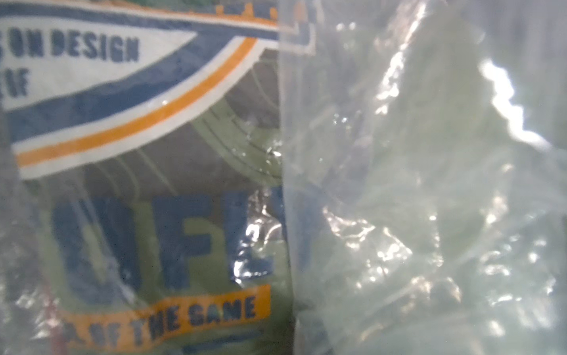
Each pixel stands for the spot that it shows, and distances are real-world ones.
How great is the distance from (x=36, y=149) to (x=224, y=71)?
47 mm

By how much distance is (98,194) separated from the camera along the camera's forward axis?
6.6 cm

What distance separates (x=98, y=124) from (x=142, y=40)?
0.076 feet

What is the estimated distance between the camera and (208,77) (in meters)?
0.074

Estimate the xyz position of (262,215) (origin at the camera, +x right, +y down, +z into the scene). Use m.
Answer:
(-0.006, 0.011, 0.077)

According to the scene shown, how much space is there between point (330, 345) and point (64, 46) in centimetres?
10.1

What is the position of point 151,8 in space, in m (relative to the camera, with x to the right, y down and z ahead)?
(-0.035, -0.041, 0.073)

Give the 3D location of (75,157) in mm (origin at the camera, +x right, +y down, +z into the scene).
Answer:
(-49, -4, 65)

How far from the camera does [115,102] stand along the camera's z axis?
6.7 centimetres

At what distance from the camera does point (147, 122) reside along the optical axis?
0.069 m

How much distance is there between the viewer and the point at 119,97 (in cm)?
6.7

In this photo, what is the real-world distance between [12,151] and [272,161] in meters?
0.062

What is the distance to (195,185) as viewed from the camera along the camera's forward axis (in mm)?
72

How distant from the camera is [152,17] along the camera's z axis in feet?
0.238

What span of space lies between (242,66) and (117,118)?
0.035 m

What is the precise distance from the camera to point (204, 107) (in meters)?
0.073

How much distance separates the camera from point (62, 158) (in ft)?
0.210

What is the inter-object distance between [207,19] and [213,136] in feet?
0.100
